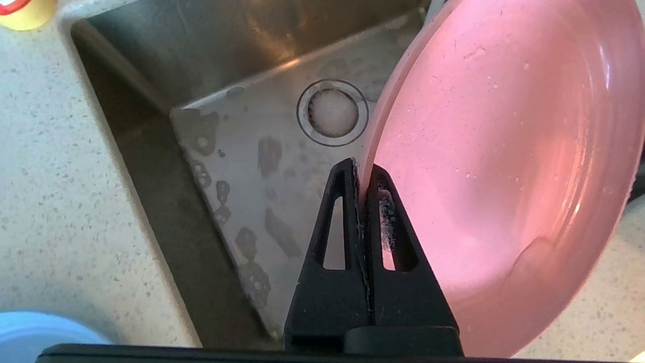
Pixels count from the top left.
I'm wondering how far the surface at 122,309 is from the sink at 242,141. A rough figure will do. 31 cm.
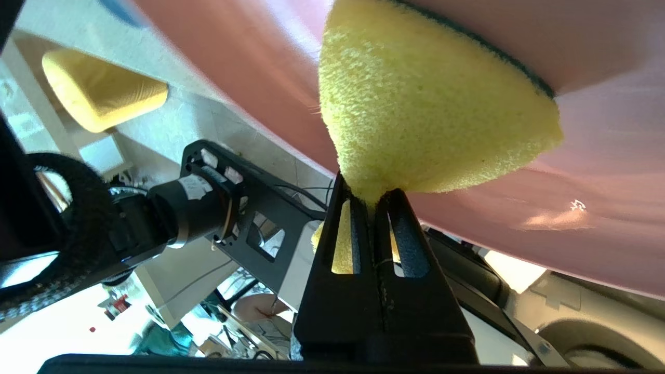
I'm wondering how far the surface at 302,205 is from the surface at 176,239. A rough figure will do. 16 cm.
